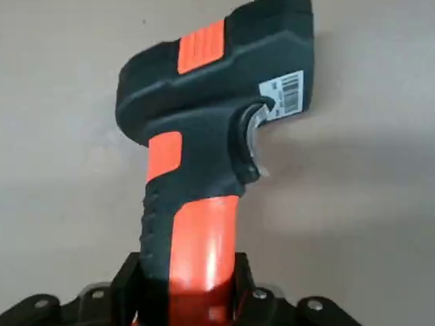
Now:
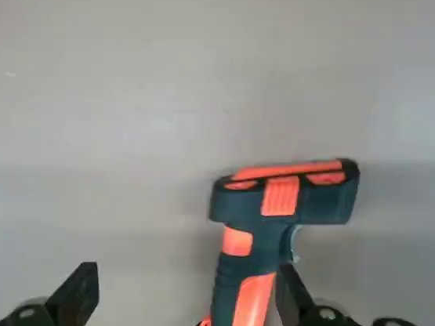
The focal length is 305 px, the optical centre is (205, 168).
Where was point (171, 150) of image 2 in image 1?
[79, 88]
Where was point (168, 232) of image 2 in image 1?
[94, 198]
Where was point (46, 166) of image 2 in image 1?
out of view
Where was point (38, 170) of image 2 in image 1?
out of view
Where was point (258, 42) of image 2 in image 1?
out of view
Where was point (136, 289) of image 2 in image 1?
[66, 281]
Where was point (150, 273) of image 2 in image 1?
[79, 257]
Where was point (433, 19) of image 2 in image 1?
out of view
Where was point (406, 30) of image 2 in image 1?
out of view
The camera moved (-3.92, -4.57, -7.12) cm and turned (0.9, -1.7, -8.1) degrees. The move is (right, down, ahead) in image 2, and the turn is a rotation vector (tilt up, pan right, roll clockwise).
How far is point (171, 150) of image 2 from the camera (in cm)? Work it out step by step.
In image 1: (79, 88)
Lens distortion: small
Without the rotation = (79, 88) rotated by (-0.9, 1.7, 8.1) degrees = (102, 78)
Disparity in y = 78 - 150 = -72 px
Pixels from centre = 78 - 168 = -90 px
Depth = (focal length × move down - pixels from centre × move ahead) / disparity = (305 × (-4.57) - (-90) × (-7.12)) / (-72) = (-1393.85 - 640.8) / (-72) = -2034.65 / (-72) = 28.3 cm
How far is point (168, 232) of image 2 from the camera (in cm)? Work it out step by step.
In image 1: (94, 198)
Lens distortion: small
Without the rotation = (94, 198) rotated by (-0.9, 1.7, 8.1) degrees = (101, 187)
Disparity in x = 101 - 168 = -67 px
Pixels from centre = 101 - 205 = -104 px
Depth = (focal length × move right - pixels from centre × move ahead) / disparity = (305 × (-3.92) - (-104) × (-7.12)) / (-67) = (-1195.6 - 740.48) / (-67) = -1936.08 / (-67) = 28.9 cm
